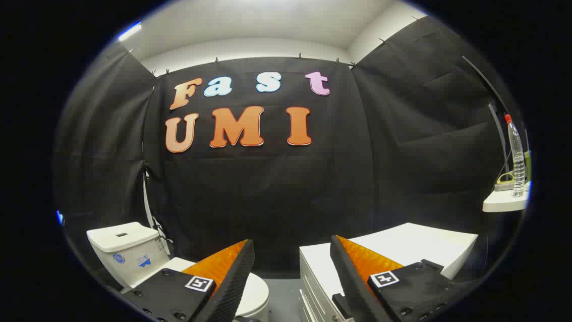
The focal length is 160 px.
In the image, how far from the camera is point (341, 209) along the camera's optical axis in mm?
1096

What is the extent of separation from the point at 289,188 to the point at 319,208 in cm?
27.4

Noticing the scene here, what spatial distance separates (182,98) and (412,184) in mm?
1987

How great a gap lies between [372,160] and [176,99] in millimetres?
1843

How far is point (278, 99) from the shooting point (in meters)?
1.153

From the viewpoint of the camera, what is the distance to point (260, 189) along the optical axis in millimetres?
1107

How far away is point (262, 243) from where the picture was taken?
42.56 inches

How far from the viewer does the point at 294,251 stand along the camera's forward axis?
1.074 m

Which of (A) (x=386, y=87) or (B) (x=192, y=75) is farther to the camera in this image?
(B) (x=192, y=75)

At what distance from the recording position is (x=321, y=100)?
45.78 inches

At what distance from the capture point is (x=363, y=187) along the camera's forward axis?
1.106m

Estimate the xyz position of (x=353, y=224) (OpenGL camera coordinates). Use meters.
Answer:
(0.518, -0.553, -1.085)

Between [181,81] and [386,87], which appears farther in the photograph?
[181,81]

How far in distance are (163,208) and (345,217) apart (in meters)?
1.658

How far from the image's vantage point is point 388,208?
3.155 feet

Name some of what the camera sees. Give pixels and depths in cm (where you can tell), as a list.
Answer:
- bottle (516,158)
- small shelf (506,201)
- toilet (130,251)
- black cloth wall (266,188): 110.7 cm
- white cabinet (417,246)

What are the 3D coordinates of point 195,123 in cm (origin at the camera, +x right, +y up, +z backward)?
(-74.3, 36.4, -115.5)
